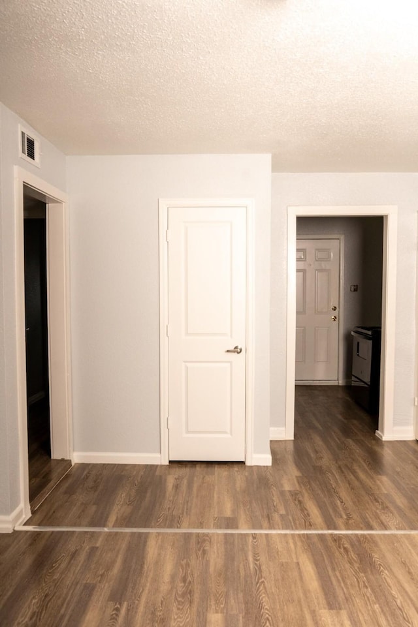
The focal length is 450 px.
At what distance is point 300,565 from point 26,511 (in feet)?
5.51

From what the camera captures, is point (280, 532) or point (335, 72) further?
point (280, 532)

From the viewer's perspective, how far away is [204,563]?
7.63 feet

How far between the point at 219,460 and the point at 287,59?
2874mm

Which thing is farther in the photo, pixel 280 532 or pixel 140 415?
pixel 140 415

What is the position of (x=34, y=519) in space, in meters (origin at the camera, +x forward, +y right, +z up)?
(2.77, -1.08, -1.28)

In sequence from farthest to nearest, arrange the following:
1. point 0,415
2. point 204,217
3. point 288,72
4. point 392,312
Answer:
point 392,312
point 204,217
point 0,415
point 288,72

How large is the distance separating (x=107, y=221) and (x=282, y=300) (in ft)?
5.74

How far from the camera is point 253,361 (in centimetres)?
359

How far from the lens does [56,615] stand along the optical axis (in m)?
1.97

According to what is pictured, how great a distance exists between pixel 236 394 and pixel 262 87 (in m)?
2.26

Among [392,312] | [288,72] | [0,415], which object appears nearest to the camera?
[288,72]

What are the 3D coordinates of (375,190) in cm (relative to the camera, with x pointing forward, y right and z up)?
(414, 155, 114)

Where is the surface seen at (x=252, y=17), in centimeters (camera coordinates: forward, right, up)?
(172, 17, 115)

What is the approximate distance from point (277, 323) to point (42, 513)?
8.18ft

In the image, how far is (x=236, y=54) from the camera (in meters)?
1.99

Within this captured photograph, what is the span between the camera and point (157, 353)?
362cm

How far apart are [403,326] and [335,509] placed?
2.04m

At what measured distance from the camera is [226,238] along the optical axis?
3.54 m

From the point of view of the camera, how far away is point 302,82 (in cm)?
227

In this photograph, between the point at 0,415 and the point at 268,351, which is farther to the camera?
the point at 268,351

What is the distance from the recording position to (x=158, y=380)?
363 centimetres

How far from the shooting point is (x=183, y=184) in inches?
139
